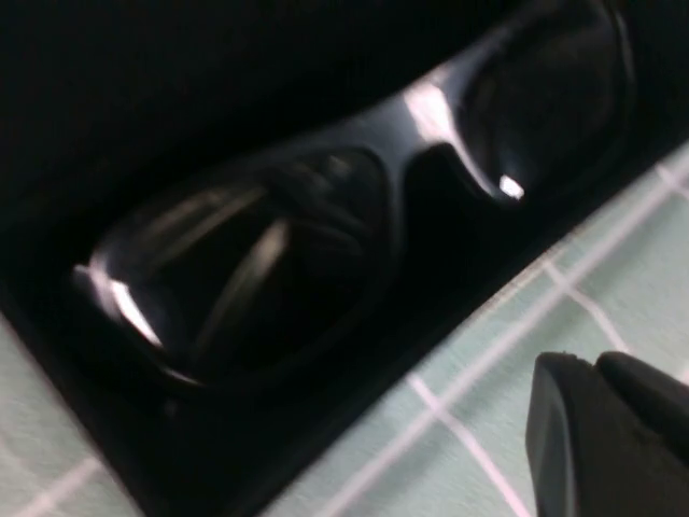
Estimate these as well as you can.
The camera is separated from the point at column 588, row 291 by 6.6 in.
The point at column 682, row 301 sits 6.8 in from the camera.
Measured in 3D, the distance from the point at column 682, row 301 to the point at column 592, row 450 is 4.6 in.
